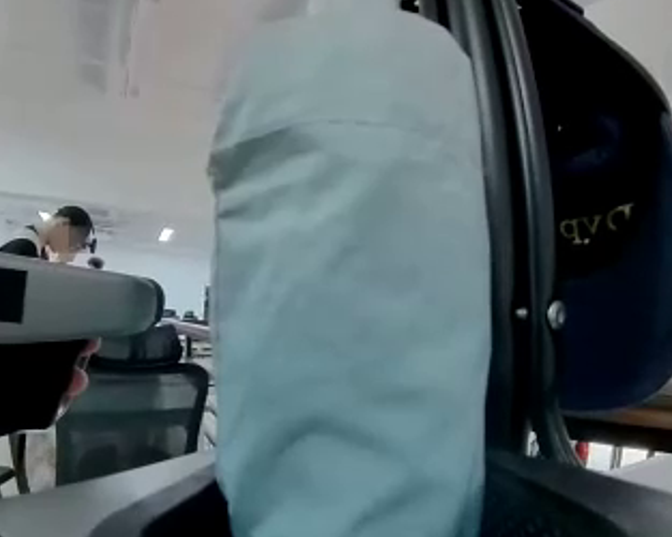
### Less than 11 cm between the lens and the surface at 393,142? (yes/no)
Yes

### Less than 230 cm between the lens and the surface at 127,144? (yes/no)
No

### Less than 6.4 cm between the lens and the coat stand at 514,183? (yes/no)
No

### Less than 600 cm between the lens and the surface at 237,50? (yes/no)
Yes

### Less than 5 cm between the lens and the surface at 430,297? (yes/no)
No

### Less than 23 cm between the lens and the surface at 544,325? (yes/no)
Yes

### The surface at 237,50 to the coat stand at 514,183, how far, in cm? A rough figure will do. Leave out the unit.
375

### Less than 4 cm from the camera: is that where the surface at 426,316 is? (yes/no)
No

